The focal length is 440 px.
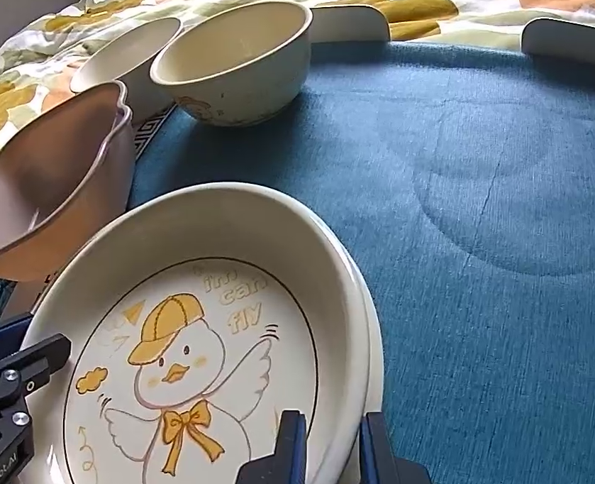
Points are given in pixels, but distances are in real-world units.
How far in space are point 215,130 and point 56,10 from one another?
1.39 meters

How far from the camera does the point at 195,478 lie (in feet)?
0.46

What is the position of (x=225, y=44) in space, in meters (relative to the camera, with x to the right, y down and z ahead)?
(-0.057, -0.157, 0.316)

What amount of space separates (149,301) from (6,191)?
0.22m

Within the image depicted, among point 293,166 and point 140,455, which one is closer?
point 140,455

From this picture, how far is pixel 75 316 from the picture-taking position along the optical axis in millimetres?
197

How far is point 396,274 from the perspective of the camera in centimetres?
19.9

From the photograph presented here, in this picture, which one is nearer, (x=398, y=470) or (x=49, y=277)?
(x=398, y=470)

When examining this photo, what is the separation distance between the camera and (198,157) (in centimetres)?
29.6

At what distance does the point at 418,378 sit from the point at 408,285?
1.76 inches

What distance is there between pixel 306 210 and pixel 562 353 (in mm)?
122

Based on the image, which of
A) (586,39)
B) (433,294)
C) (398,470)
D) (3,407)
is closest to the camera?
(398,470)

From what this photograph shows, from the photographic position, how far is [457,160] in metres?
0.23

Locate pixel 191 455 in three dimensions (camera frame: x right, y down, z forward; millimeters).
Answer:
(-41, 78, 146)

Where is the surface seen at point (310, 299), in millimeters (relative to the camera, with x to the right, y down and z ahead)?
(5, 20, 154)

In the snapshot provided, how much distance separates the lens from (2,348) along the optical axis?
0.577 feet

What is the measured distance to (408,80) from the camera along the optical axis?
0.28 meters

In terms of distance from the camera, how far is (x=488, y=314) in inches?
6.88

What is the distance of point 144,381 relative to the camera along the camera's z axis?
175mm

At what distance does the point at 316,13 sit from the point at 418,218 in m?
0.21

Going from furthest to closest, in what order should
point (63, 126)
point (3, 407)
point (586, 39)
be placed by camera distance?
point (63, 126) → point (586, 39) → point (3, 407)

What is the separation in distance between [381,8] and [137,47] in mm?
508
